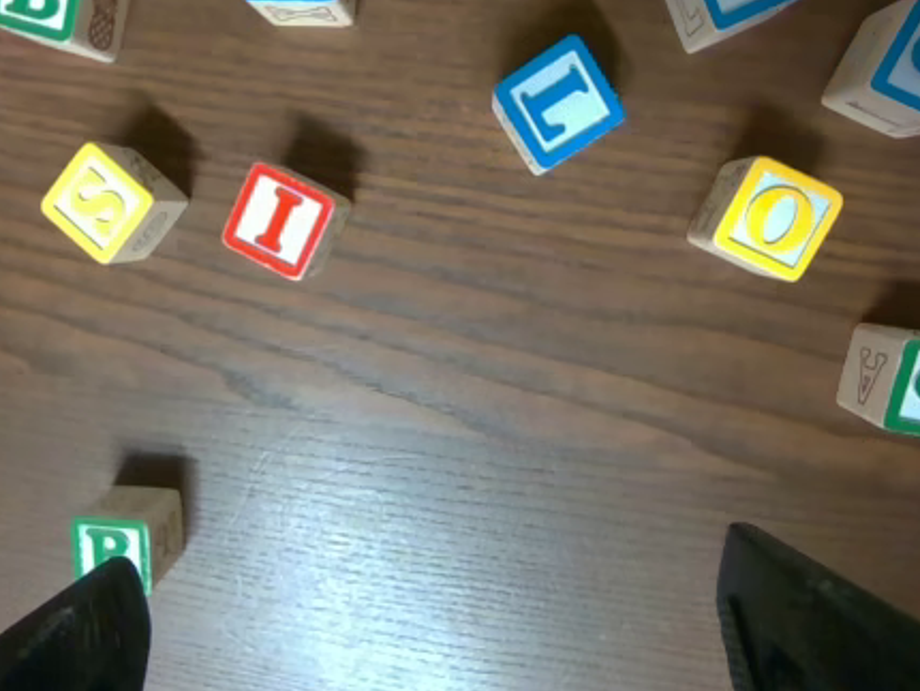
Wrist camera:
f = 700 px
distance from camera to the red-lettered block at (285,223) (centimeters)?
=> 22.5 cm
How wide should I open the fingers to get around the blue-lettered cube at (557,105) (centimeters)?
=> 3.3 cm
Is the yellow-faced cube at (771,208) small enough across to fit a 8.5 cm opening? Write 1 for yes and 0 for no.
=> 1
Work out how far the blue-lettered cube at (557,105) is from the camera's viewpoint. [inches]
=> 8.3 in
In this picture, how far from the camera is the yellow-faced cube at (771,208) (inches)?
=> 8.2 in
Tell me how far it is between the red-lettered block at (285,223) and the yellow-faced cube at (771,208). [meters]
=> 0.151 m
